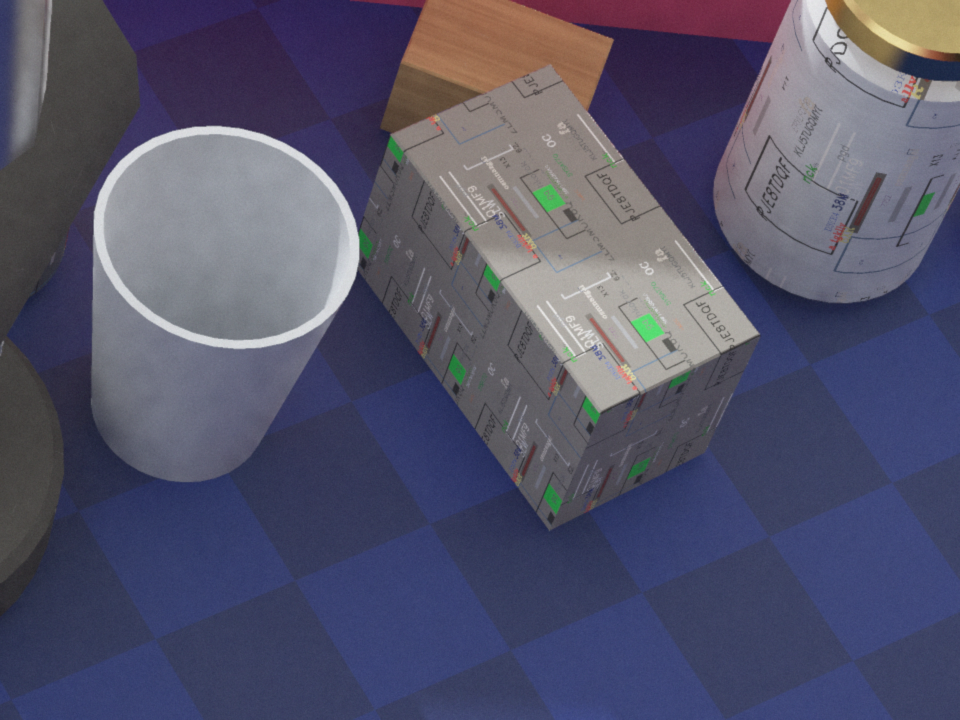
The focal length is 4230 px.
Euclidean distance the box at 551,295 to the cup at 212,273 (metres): 0.12
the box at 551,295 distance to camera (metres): 1.39
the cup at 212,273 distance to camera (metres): 1.42
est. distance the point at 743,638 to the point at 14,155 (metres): 0.35
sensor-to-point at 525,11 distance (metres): 1.50
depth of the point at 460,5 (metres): 1.50
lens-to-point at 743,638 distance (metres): 1.43
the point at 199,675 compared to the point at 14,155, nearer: point at 14,155
